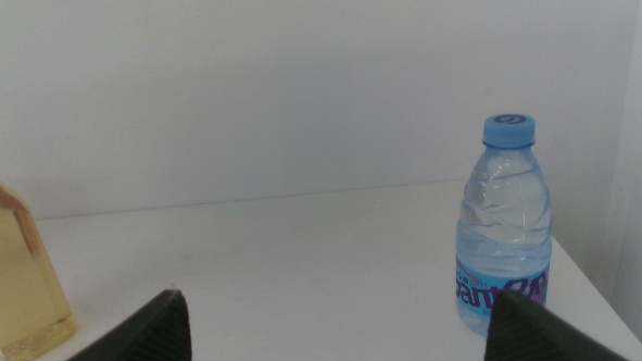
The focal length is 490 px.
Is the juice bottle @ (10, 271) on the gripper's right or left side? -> left
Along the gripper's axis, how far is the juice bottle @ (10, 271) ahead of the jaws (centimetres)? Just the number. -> 23.8
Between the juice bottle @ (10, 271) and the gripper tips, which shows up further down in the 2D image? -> the gripper tips
